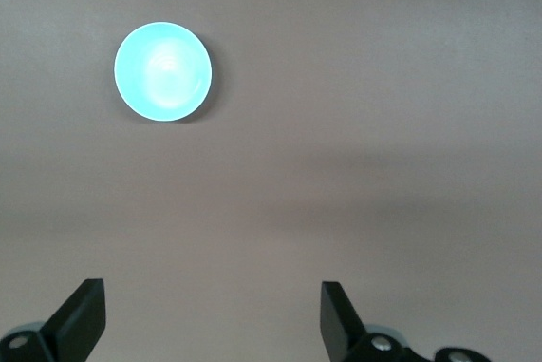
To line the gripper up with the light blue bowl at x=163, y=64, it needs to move 3.5in left.
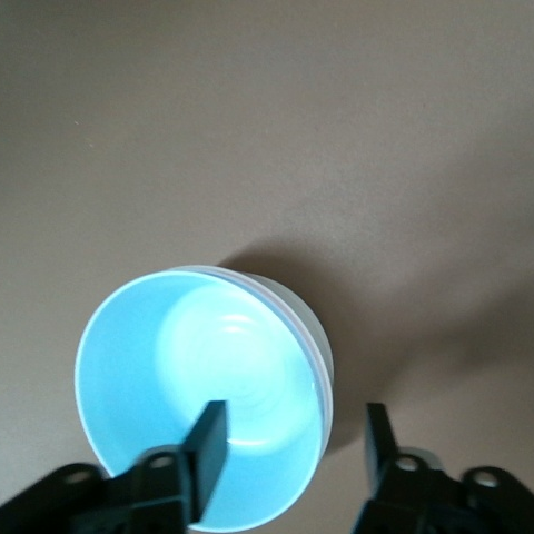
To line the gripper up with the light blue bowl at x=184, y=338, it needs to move 2.6in left.
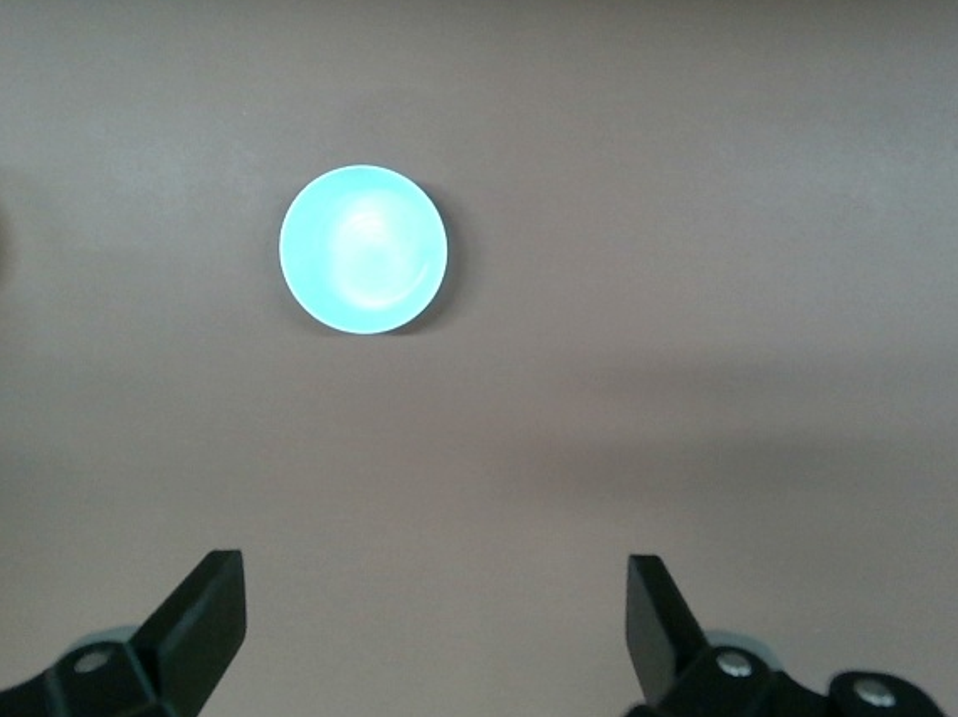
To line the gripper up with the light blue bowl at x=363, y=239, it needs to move 3.1in left.
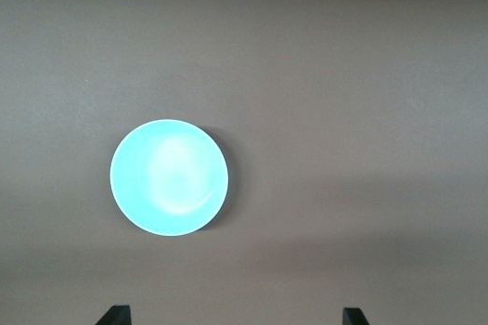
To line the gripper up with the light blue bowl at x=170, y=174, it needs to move 3.6in left.
